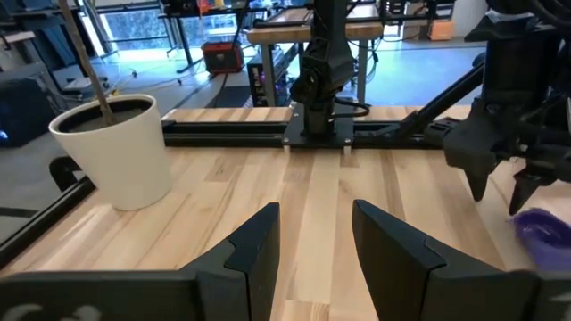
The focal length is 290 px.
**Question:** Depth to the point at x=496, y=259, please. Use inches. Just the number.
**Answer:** 12.2

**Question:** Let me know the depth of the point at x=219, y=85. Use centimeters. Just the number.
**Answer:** 352.0

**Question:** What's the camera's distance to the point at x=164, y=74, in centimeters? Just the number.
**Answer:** 409.6

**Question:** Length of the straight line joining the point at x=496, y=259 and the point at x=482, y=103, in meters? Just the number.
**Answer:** 0.170

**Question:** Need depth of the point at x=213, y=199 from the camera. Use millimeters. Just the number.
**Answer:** 442

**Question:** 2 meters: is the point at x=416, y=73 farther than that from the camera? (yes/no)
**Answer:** Yes.

